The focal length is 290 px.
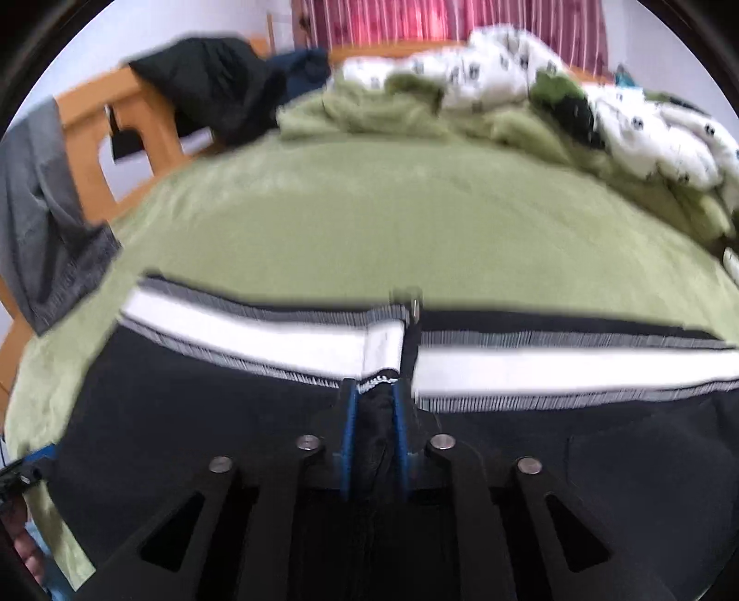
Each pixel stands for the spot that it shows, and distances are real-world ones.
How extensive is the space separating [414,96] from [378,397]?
613 millimetres

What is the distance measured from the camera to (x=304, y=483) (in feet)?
0.213

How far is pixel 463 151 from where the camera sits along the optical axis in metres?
0.453

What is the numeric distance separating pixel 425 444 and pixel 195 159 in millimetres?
884

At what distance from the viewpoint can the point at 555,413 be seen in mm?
132

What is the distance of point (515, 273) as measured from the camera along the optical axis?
0.228 meters

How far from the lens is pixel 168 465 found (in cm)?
12.0

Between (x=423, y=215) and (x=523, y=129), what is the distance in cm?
36.6

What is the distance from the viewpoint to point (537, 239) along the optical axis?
262 millimetres

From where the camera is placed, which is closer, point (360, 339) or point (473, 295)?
point (360, 339)

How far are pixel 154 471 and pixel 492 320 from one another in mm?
242

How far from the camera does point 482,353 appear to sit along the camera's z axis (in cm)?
16.4

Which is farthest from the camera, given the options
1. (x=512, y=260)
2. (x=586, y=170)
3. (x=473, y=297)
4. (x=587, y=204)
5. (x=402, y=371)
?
(x=586, y=170)

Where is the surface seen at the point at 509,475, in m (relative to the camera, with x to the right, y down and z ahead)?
(0.039, 0.046, 0.067)

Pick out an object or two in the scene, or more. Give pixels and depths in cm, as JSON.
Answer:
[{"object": "bed", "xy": [416, 222], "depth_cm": 28.9}]

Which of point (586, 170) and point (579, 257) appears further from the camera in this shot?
point (586, 170)

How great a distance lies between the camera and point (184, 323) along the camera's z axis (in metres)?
0.179

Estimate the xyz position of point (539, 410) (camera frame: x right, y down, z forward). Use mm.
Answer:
(93, 54, 136)
